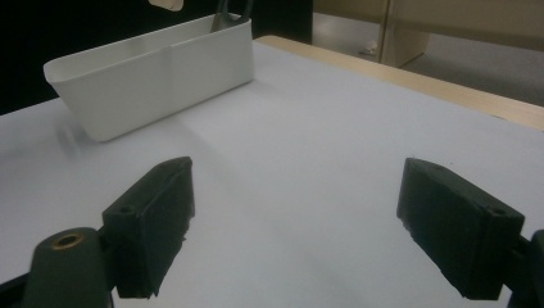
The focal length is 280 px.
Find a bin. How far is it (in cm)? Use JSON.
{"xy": [154, 73], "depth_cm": 36.2}
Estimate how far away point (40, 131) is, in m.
0.411
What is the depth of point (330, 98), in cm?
40.4
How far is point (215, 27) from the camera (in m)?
0.465
